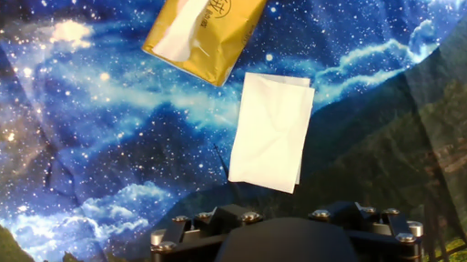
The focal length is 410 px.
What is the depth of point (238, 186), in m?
0.499
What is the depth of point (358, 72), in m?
0.502
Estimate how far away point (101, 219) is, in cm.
48.8
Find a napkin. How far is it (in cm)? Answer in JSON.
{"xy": [278, 95], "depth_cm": 49.3}
